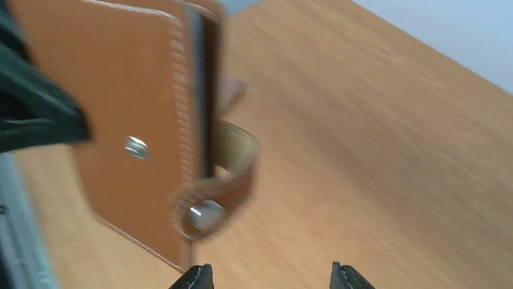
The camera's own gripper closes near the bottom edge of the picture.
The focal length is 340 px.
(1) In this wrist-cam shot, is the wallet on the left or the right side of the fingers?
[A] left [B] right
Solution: A
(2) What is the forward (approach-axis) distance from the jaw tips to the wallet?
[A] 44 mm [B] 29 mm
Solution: B
